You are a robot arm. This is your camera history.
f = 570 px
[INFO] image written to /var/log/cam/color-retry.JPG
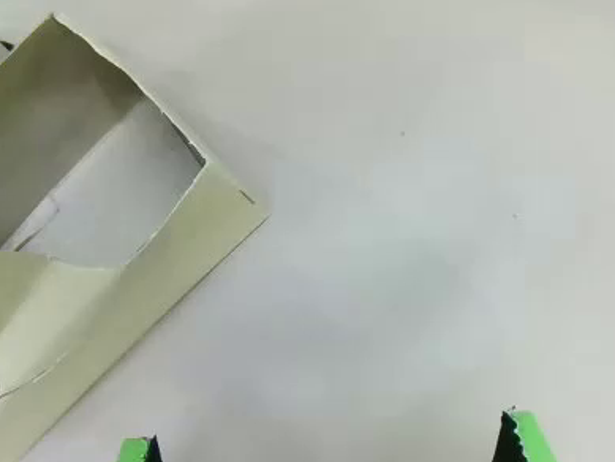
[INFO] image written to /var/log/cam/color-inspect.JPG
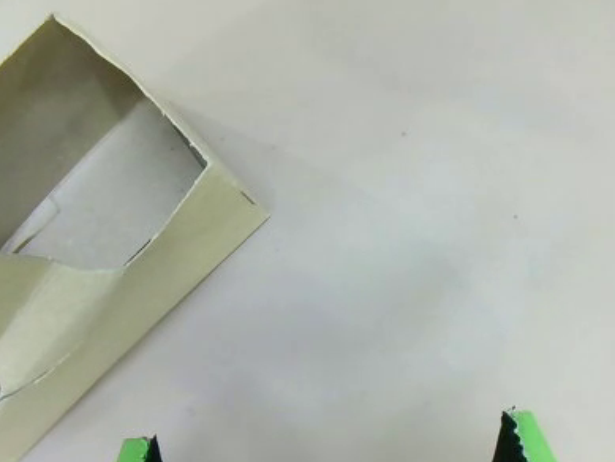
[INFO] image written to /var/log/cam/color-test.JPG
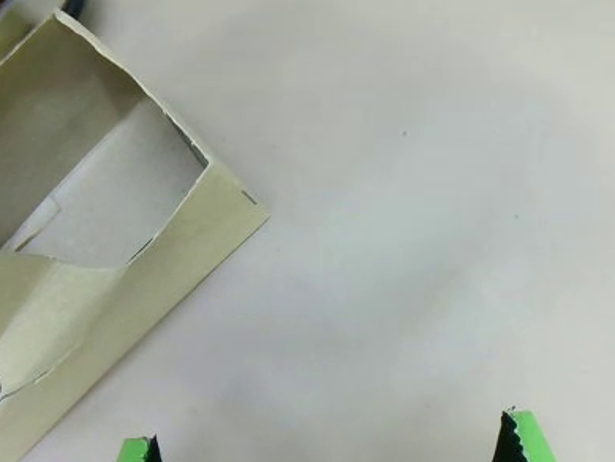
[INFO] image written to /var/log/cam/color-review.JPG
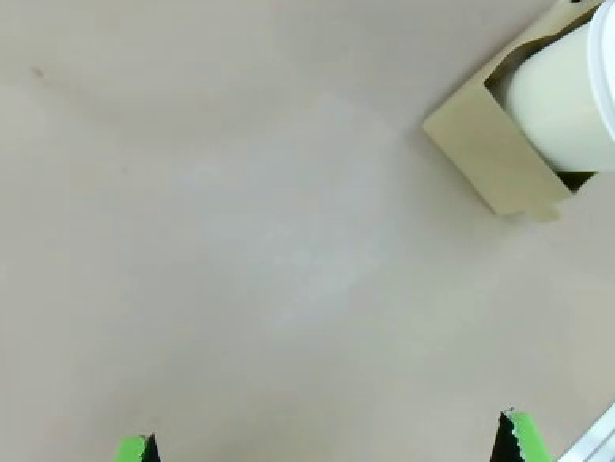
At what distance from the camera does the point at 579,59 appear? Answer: around 9.1 in
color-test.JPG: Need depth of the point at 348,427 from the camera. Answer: around 8.9 in
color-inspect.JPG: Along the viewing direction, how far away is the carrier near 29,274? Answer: around 5.3 in
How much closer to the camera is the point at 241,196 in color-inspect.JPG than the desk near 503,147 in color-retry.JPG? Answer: 1.5 in
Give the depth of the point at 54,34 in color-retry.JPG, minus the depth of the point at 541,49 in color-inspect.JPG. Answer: -2.7 in
